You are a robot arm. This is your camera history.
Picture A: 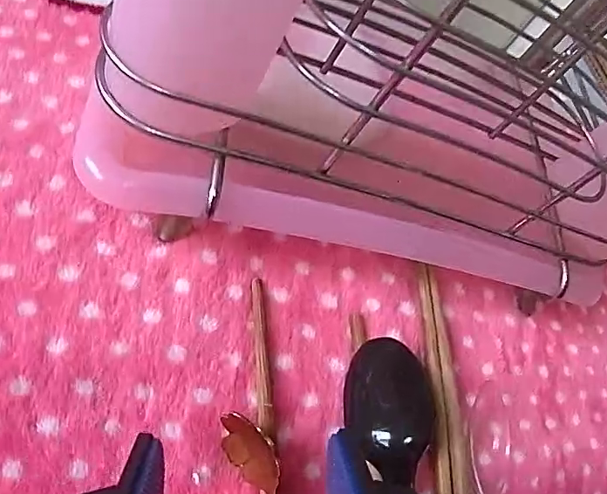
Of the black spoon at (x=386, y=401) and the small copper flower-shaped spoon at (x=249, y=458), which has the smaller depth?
The small copper flower-shaped spoon
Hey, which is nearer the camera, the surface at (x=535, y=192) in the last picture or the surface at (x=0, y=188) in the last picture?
The surface at (x=0, y=188) in the last picture
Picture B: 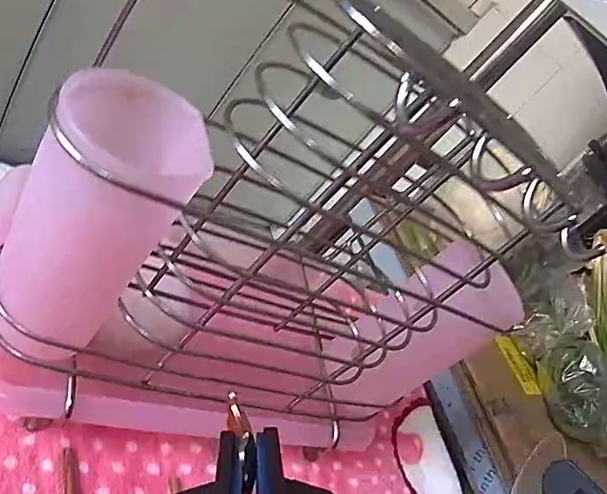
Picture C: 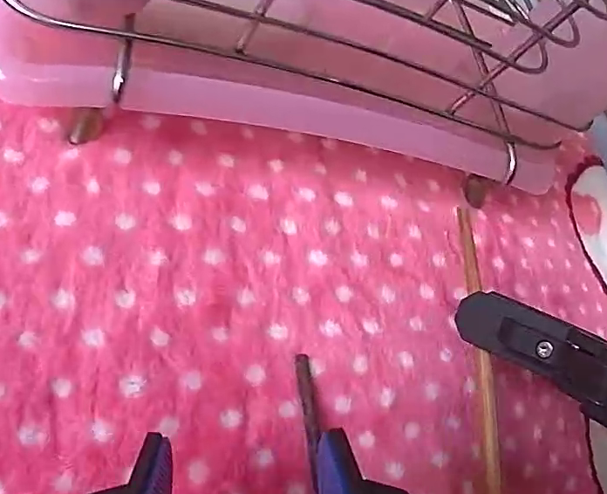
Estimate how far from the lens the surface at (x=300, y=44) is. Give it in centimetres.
Around 19.6 cm
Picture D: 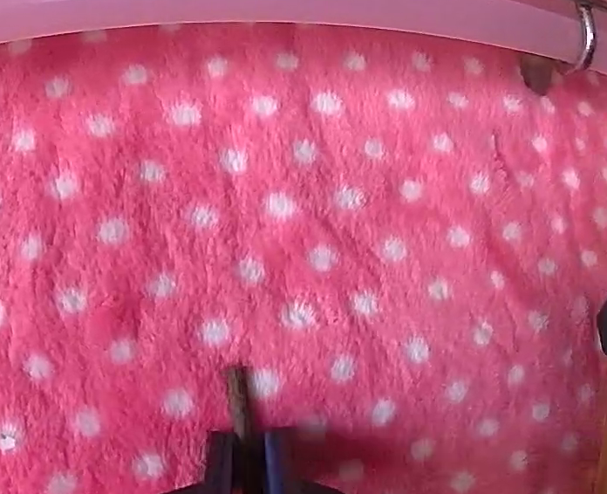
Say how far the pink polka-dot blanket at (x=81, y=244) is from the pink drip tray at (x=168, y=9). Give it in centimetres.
Around 5.8 cm
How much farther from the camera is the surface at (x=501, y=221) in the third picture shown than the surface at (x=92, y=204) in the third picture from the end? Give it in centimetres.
10.7 cm
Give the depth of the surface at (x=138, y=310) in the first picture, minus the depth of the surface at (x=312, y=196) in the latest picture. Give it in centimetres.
4.9 cm
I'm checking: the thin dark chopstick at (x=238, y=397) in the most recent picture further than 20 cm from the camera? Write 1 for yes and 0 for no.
0
